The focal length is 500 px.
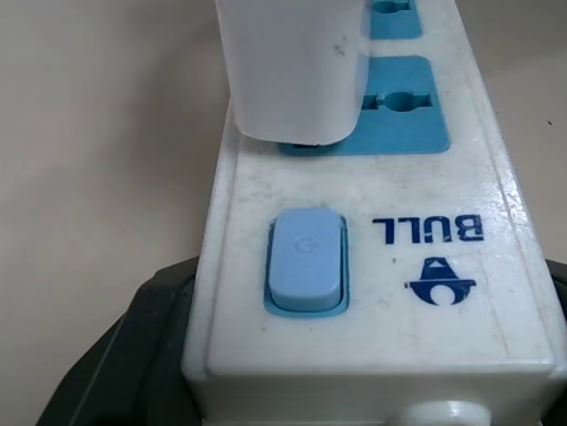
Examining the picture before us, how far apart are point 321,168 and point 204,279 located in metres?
0.03

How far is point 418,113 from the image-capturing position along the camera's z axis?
0.329ft

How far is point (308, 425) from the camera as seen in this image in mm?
82

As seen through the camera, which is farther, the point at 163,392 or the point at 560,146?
the point at 560,146

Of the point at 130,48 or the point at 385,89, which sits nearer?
the point at 385,89

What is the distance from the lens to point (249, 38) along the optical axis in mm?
77

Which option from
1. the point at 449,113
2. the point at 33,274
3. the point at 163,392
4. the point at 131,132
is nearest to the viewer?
the point at 163,392

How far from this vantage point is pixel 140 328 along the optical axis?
0.236 ft

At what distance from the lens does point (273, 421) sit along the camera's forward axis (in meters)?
0.08

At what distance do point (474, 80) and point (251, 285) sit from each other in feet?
0.22

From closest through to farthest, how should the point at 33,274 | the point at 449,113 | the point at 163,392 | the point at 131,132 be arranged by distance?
the point at 163,392
the point at 449,113
the point at 33,274
the point at 131,132

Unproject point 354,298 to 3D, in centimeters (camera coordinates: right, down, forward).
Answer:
(1.1, 1.3, 7.5)

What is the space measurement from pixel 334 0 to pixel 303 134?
2.4 centimetres

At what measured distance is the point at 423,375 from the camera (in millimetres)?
67

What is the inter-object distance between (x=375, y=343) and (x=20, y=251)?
0.327ft

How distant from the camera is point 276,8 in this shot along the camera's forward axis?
0.07m

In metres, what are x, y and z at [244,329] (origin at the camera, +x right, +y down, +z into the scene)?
(-0.006, 0.017, 0.073)

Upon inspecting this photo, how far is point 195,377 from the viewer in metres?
0.07

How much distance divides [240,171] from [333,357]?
0.04m

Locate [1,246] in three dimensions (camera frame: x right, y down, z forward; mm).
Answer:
(-72, 9, 131)

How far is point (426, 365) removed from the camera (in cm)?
6.7

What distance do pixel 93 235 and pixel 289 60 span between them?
7.8cm

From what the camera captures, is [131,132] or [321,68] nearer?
[321,68]
